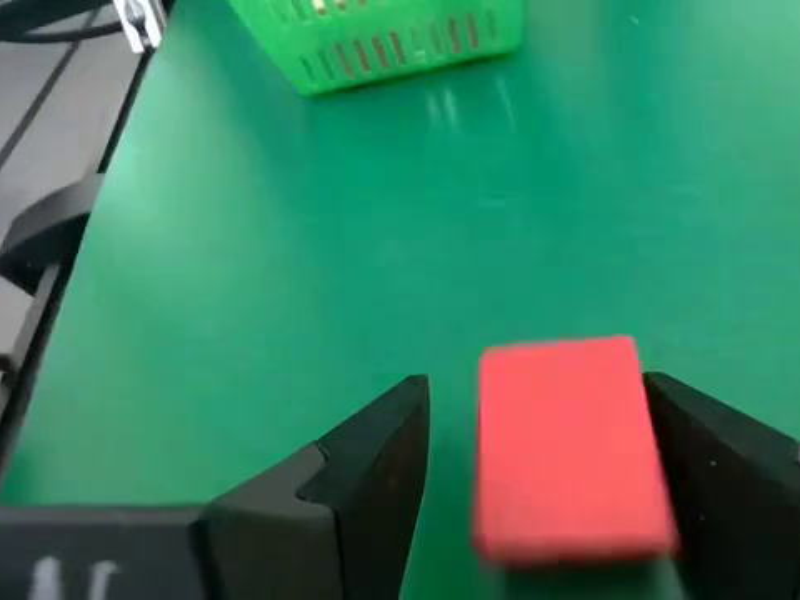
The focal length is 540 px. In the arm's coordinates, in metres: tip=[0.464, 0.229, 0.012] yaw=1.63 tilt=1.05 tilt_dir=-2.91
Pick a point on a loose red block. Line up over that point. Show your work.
Loose red block: at (570, 449)
Spot straight below the gripper: (532, 395)
Offset right in the image ≈ 0.008 m
Offset up in the image ≈ -0.018 m
Image right, in the arm's axes = (cos(yaw), sin(yaw)) = (cos(1.63), sin(1.63)) = (-0.059, 0.998)
Image up, in the arm's axes = (-sin(yaw), cos(yaw)) = (-0.998, -0.059)
Move = offset right × image right + offset up × image up = 0.008 × (-0.059, 0.998) + (-0.018) × (-0.998, -0.059) = (0.017, 0.009) m
New position = tip + move = (0.464, 0.229) + (0.017, 0.009) = (0.481, 0.238) m
Distance to move = √(0.017² + 0.009²) = 0.019 m
Lined up already (within 0.02 m)? 0.019 < 0.02, so yes
